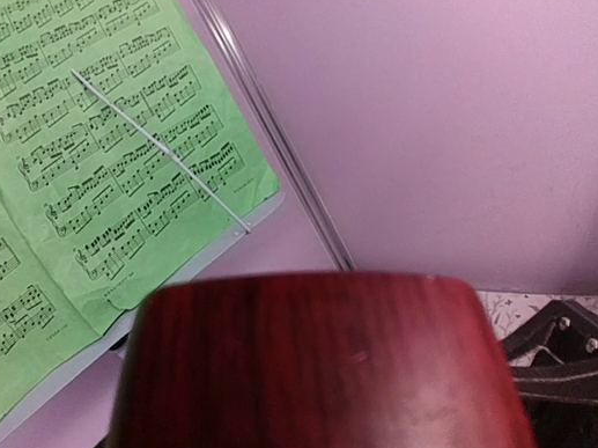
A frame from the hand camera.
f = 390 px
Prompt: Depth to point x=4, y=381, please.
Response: 22.4 cm

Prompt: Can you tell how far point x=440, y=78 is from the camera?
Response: 57.3 cm

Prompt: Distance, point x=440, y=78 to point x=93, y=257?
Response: 55.1 cm

